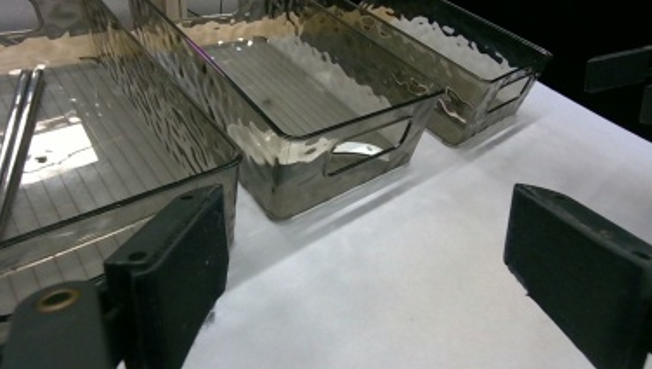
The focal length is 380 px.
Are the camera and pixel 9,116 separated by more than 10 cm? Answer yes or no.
yes
